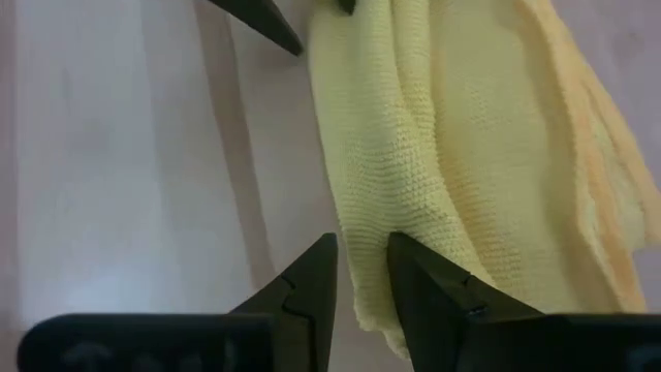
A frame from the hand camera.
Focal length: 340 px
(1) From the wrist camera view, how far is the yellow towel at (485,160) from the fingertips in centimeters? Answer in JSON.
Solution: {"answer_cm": 5.1}
